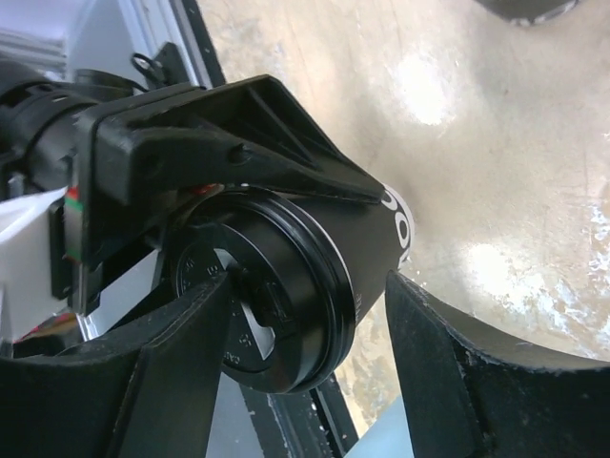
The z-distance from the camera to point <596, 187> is 226 millimetres.
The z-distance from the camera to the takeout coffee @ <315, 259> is 145 millimetres.
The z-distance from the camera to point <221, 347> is 130 millimetres.
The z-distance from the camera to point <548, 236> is 246 millimetres.
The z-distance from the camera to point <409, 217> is 212 millimetres.
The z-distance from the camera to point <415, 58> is 280 millimetres.
